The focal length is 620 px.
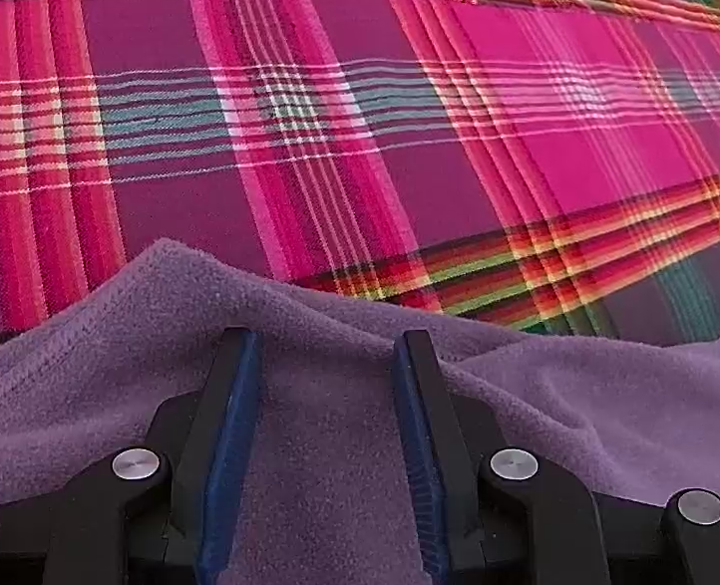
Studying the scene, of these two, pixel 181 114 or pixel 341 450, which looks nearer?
pixel 341 450

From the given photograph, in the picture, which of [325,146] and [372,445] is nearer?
[372,445]

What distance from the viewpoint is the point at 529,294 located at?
180 mm

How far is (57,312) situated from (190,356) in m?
0.029

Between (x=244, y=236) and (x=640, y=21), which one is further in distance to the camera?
(x=640, y=21)

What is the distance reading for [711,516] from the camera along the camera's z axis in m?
0.069

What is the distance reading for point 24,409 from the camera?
103 millimetres

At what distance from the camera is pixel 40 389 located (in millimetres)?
106

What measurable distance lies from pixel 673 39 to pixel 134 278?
33.6 centimetres

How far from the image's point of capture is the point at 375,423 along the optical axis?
133mm

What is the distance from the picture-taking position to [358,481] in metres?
0.128

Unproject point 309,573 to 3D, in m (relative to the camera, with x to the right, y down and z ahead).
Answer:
(-0.010, 0.059, 0.118)

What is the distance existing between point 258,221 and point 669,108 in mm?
230

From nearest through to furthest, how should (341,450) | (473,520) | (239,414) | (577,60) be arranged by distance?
(473,520)
(239,414)
(341,450)
(577,60)

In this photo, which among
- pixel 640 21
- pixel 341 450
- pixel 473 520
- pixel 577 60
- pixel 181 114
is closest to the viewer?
pixel 473 520

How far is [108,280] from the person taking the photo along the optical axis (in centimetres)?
11.8

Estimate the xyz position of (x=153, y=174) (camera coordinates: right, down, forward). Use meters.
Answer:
(-0.050, -0.027, 0.141)

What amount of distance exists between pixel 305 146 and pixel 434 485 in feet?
0.353

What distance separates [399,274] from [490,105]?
82 mm

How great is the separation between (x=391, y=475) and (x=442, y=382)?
3.7cm

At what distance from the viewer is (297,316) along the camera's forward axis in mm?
129

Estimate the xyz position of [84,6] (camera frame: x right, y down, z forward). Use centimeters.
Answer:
(-7.8, -7.8, 14.7)

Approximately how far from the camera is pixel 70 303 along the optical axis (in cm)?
12.2
